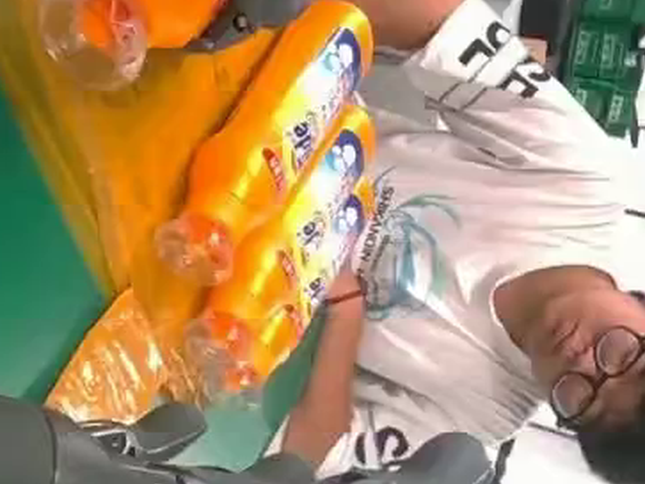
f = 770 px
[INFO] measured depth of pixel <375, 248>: 104.1 centimeters.
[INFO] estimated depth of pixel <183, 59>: 55.2 centimeters.
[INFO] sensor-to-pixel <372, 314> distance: 104.9 centimeters.
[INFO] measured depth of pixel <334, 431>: 100.8 centimeters.
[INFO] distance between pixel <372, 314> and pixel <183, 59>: 57.2 centimeters.
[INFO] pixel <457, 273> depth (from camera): 98.3 centimeters.
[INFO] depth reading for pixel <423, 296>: 100.8 centimeters.
